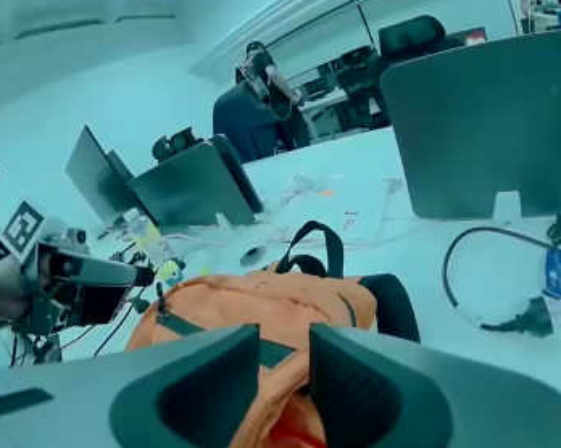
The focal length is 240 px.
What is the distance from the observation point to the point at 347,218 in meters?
0.477

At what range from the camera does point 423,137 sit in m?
0.287

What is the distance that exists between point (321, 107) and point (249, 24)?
142.3 cm

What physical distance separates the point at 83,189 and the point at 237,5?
10.708 feet

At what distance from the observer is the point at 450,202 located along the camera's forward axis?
324mm

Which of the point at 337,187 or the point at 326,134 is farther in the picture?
the point at 326,134

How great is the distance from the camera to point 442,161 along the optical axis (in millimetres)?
293

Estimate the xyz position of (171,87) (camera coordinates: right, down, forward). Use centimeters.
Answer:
(-154.7, -189.7, 295.0)

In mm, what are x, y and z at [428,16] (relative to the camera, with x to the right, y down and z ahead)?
(737, -1008, 845)

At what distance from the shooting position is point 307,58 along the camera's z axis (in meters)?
3.079

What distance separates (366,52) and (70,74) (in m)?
3.365

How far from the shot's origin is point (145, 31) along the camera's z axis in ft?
8.721

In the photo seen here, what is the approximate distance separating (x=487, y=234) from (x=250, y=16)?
331.2 centimetres

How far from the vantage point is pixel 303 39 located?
2.907 metres

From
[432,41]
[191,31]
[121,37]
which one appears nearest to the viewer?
[432,41]

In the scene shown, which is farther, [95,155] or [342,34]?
[342,34]

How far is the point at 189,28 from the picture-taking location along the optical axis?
3025 millimetres
